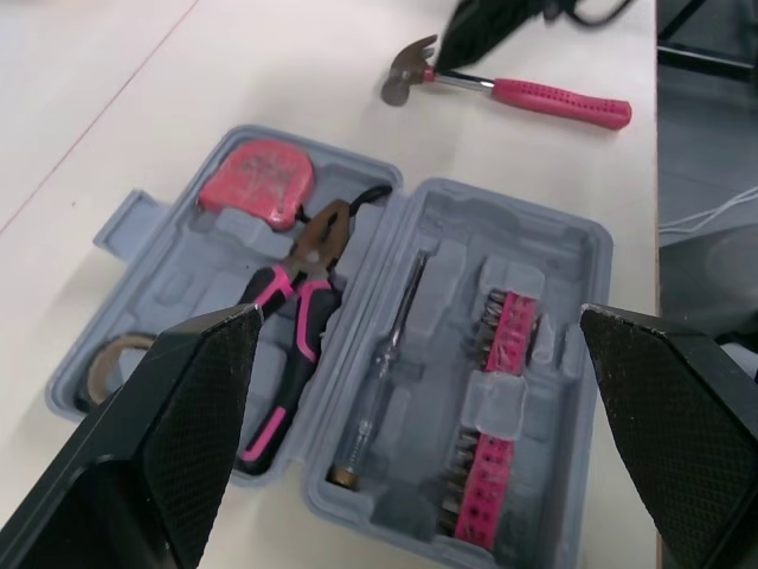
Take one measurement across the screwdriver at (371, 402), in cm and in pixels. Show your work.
True size ≈ 13.0 cm
Endpoints: (341, 484), (426, 253)
Size in pixels = √((426 − 341)² + (484 − 253)²) = 246 px
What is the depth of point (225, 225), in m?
0.271
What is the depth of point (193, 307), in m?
0.249
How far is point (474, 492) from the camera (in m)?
0.205
